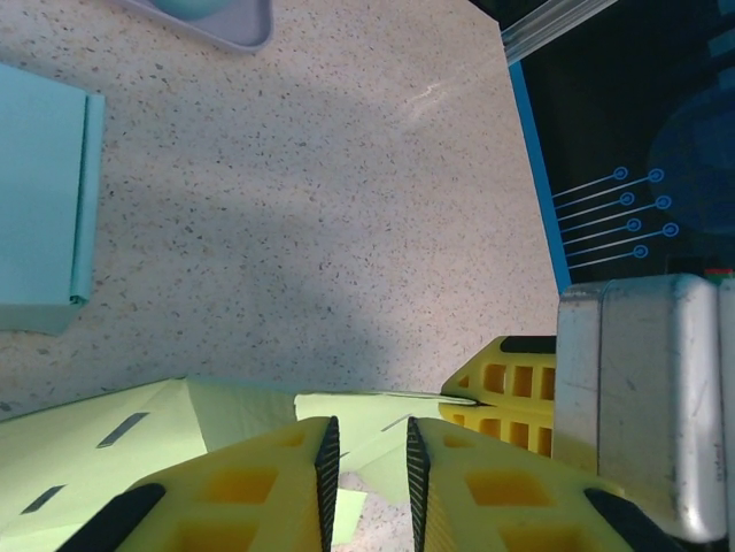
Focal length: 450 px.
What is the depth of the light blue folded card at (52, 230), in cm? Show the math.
Actual span ≈ 11.3 cm
Endpoints: (52, 81), (52, 334)
Apparent span = 334 - 81 = 253 px
Depth = focal length × actual span / apparent span = 450 × 11.3 / 253 = 20.1 cm
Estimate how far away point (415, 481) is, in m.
0.082
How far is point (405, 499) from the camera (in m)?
0.319
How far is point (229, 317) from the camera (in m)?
0.273
